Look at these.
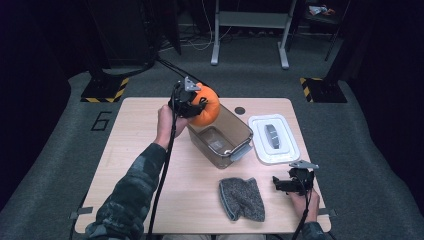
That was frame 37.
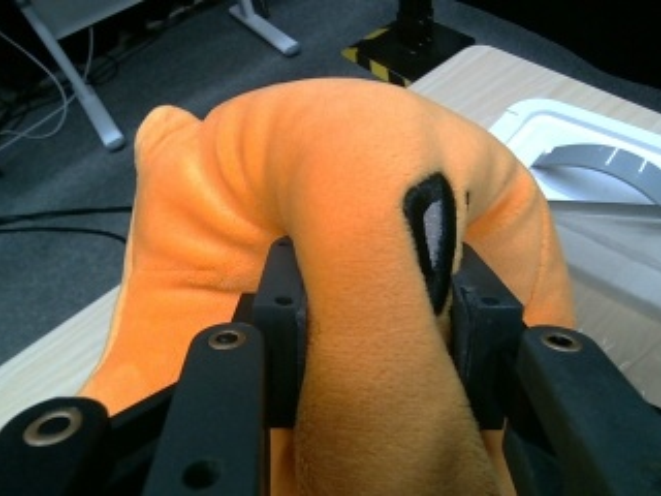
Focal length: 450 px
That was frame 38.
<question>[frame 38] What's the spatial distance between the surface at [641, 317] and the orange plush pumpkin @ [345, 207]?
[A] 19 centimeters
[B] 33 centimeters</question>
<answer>[B] 33 centimeters</answer>
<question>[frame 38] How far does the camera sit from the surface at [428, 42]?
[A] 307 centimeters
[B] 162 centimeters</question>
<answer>[B] 162 centimeters</answer>
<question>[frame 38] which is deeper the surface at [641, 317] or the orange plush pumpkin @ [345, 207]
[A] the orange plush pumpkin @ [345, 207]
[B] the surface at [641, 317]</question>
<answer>[B] the surface at [641, 317]</answer>
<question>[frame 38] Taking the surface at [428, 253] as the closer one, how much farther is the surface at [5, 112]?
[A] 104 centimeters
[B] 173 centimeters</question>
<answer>[B] 173 centimeters</answer>
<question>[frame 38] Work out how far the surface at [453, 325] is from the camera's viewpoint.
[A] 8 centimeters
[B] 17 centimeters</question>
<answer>[A] 8 centimeters</answer>
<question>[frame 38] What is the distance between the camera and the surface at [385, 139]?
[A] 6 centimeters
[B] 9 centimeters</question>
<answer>[B] 9 centimeters</answer>
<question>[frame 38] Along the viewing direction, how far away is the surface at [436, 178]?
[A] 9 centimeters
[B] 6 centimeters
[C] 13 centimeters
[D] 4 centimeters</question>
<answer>[A] 9 centimeters</answer>
